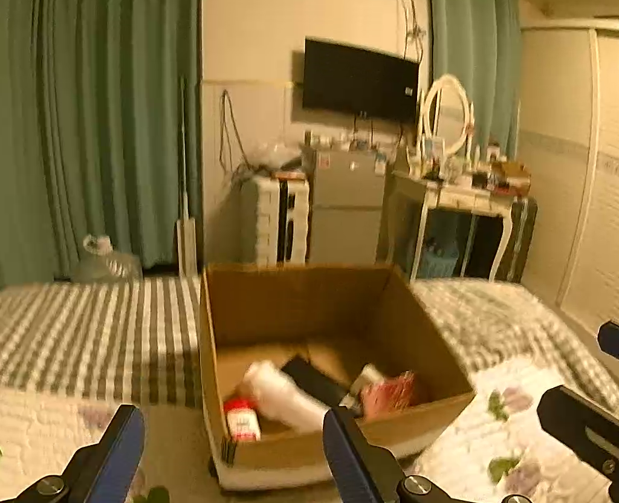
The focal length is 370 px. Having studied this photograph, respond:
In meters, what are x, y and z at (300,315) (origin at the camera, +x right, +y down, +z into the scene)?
(-0.010, 0.071, 0.416)

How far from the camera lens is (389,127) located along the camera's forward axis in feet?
7.254

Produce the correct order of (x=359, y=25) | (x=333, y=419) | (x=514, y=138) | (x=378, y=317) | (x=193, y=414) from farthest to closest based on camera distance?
(x=514, y=138), (x=359, y=25), (x=378, y=317), (x=193, y=414), (x=333, y=419)

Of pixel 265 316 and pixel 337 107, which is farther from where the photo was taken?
pixel 337 107

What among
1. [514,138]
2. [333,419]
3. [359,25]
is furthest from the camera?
[514,138]

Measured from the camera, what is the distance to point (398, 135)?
2.245m

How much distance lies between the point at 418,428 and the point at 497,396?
19.4cm

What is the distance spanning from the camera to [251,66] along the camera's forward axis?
75.35 inches

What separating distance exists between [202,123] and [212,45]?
18.68 inches

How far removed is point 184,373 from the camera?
360mm

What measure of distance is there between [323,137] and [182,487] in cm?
191.2

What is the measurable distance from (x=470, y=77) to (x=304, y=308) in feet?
8.024

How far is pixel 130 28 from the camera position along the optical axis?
64.61 inches

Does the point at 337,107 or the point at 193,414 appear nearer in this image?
the point at 193,414

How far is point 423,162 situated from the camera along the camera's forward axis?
82.64 inches

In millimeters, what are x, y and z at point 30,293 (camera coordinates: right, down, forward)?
(-415, 48, 445)

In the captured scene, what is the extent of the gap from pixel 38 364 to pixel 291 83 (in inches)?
79.30

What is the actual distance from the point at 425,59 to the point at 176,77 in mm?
1540

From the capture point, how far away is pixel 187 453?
281mm

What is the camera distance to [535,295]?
2.256 meters

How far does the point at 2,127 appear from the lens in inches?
45.99

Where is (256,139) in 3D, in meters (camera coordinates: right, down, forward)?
(-0.276, -0.640, 2.049)

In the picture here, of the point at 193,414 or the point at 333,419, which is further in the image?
the point at 193,414
